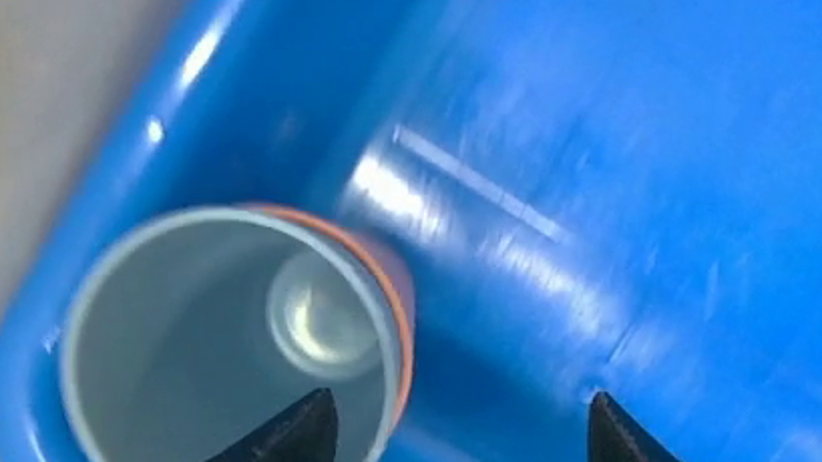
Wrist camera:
TCP to the blue plastic bin located at (x=732, y=127) along tool axis:
21.2 cm
left or right the blue plastic bin located at (x=732, y=127):
Right
